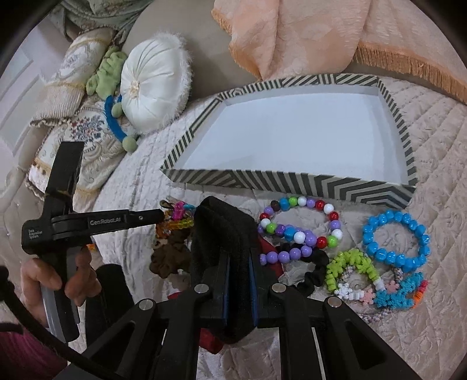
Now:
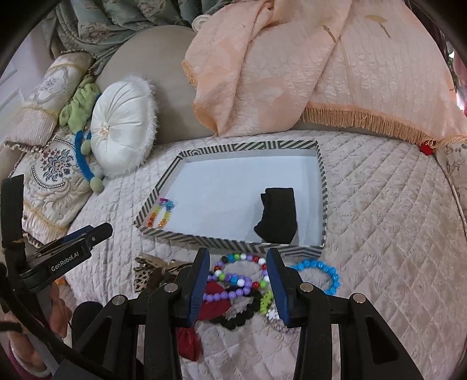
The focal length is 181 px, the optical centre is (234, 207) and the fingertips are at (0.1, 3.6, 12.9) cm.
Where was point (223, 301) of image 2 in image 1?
[271, 267]
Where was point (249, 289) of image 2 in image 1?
[311, 248]
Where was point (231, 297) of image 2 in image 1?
[282, 261]
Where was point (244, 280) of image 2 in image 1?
[305, 233]
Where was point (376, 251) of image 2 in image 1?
[460, 212]
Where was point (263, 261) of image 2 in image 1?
[330, 208]
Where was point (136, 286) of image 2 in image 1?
[156, 242]
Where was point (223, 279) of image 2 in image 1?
[272, 232]
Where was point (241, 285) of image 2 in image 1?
[300, 240]
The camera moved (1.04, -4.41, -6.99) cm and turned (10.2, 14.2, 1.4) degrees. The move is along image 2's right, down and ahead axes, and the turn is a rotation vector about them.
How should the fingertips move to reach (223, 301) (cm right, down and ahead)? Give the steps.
Match in image 1: (271, 267)
Lens distortion: too large to triangulate
Depth by eye ≈ 19.0 cm
Right of the camera ≈ -1.3 cm
Down from the camera ≈ 11.0 cm
Offset = (right, down, depth) − fingertips = (-1.3, 11.0, 19.0) − (0.1, 3.6, 12.9) = (-1.4, 7.4, 6.1) cm
Between the fingers? no
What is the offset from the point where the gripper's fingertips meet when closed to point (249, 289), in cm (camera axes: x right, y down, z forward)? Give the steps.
Match in image 1: (311, 248)
Lens distortion: too large to triangulate
Depth by eye ≈ 20.1 cm
Right of the camera ≈ 1.8 cm
Down from the camera ≈ 9.8 cm
Offset = (right, down, depth) − fingertips = (1.8, 9.8, 20.1) − (0.1, 3.6, 12.9) = (1.7, 6.2, 7.2) cm
Between the fingers? no
